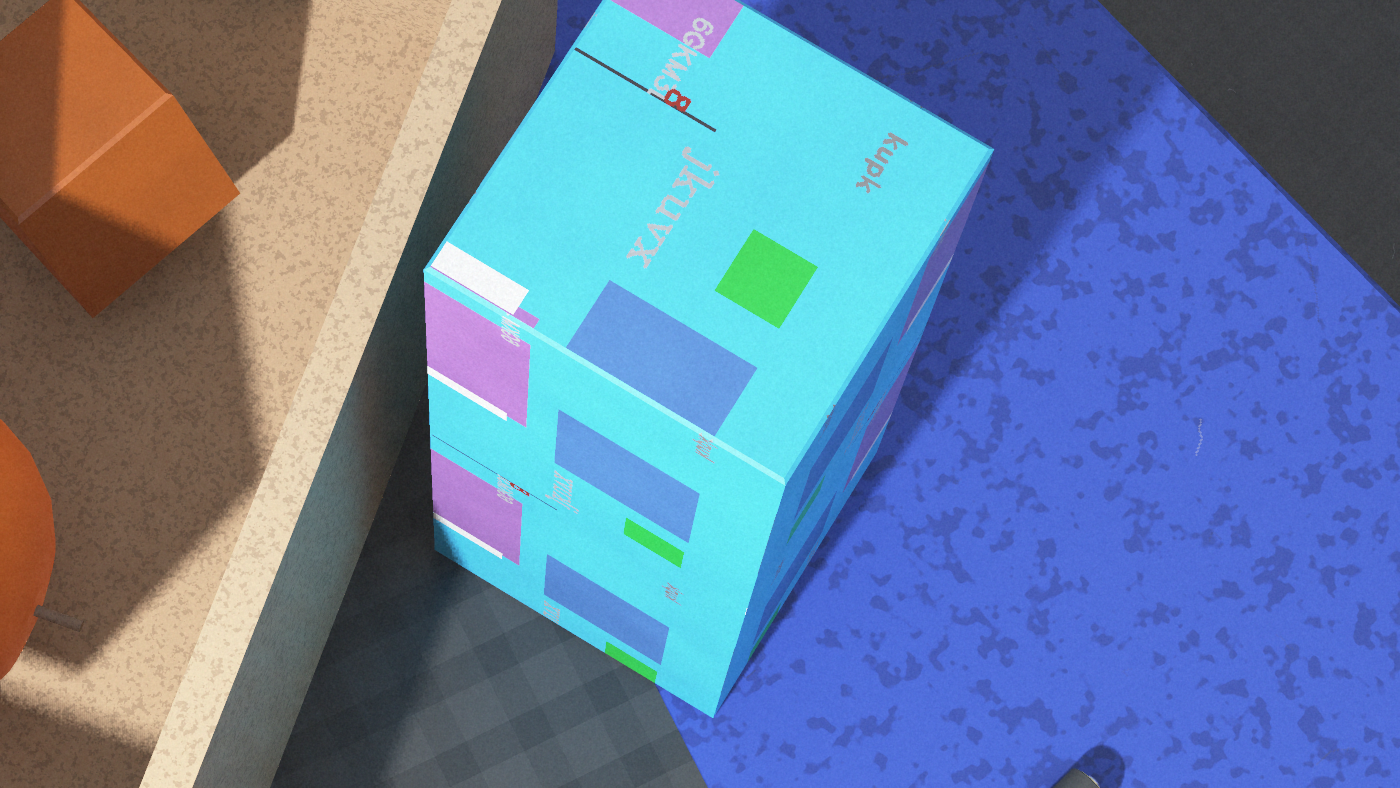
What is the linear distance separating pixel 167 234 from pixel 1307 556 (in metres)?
0.26

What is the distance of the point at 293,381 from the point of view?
0.85 metres

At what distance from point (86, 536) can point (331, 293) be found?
7.7 centimetres

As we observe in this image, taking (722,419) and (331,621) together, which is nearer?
(722,419)

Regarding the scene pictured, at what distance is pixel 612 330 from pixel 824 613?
8.25 inches

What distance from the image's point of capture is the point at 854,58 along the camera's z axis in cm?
88.0

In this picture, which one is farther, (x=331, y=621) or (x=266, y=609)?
(x=331, y=621)

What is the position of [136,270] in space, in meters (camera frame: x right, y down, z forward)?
(-0.123, -0.027, 0.830)

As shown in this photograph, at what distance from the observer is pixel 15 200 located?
0.80 metres

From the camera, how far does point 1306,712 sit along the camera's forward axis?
843mm

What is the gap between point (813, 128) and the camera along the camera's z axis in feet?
2.16

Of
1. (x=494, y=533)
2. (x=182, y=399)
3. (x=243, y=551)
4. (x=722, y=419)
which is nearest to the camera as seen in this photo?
(x=722, y=419)

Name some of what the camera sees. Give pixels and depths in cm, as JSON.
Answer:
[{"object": "box", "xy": [682, 328], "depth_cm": 64.7}]

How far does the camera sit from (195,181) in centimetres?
82.4

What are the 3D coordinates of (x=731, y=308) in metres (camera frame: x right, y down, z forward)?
(0.005, -0.015, 0.649)

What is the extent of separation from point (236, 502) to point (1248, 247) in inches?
9.39

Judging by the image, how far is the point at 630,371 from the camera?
64.5cm

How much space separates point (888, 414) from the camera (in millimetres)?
813
